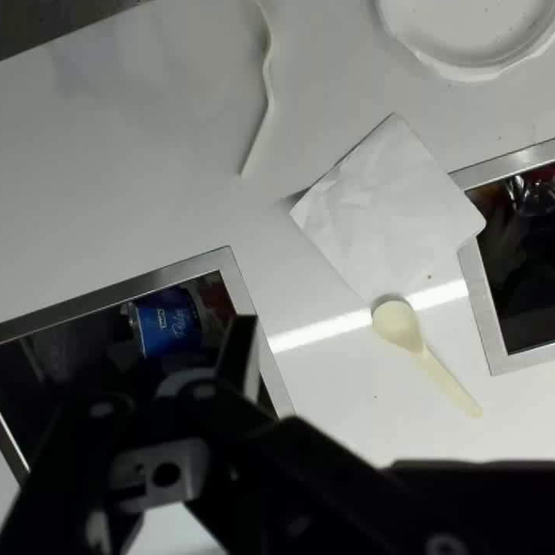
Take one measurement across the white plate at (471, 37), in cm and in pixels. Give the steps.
Physical size ~ 11.3 cm
Edge pixels: (398, 40), (553, 40)
Size in the image = 553 - 398 = 155 px
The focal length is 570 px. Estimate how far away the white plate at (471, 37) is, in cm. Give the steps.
Depth = focal length * physical size / size in the image = 570 * 11.3 / 155 = 41.6 cm
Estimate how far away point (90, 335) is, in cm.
77.5
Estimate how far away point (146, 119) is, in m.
0.461
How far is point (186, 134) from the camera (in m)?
0.463
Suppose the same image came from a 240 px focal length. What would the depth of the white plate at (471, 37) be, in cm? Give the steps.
Depth = focal length * physical size / size in the image = 240 * 11.3 / 155 = 17.5 cm
